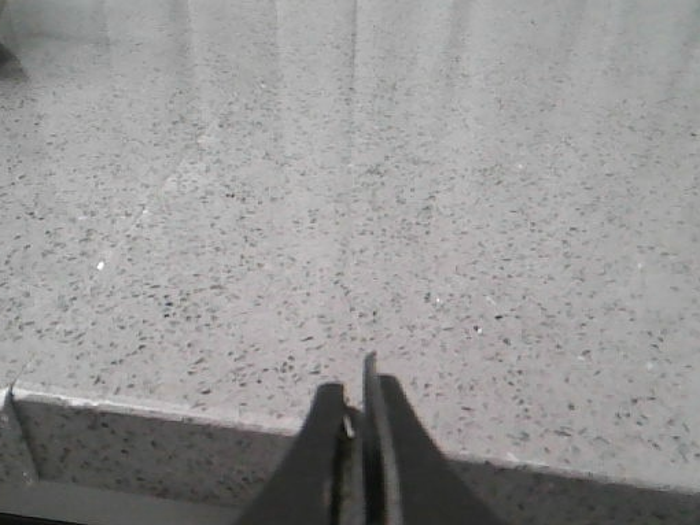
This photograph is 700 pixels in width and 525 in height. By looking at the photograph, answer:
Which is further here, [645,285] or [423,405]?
[645,285]

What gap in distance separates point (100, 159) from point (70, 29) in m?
0.18

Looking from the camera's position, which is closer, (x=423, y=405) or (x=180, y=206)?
(x=423, y=405)

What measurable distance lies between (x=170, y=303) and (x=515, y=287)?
0.12 meters

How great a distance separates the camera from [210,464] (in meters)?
0.19

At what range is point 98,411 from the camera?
184mm

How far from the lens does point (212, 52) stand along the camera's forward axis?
407 mm

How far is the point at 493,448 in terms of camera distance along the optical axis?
178 millimetres

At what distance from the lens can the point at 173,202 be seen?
0.27 meters

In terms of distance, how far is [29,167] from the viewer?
0.28m

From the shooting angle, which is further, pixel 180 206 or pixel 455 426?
pixel 180 206

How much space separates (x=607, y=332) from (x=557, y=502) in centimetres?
6.2

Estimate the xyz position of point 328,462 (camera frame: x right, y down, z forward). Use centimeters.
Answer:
(-0.3, 2.5, 8.6)

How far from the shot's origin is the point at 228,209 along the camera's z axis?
26.5cm

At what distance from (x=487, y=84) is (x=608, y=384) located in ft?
0.76

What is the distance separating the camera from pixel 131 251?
240 millimetres

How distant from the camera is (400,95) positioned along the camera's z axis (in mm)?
367

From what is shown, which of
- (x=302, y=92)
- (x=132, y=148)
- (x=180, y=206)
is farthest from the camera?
(x=302, y=92)

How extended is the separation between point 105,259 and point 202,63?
193 mm

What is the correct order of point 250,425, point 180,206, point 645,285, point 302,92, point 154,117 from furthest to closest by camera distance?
point 302,92
point 154,117
point 180,206
point 645,285
point 250,425

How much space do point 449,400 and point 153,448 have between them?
0.08m

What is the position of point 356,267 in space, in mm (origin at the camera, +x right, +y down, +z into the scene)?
(2, 2, 238)

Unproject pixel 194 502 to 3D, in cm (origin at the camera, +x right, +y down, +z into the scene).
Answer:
(-4.4, 6.8, 19.5)
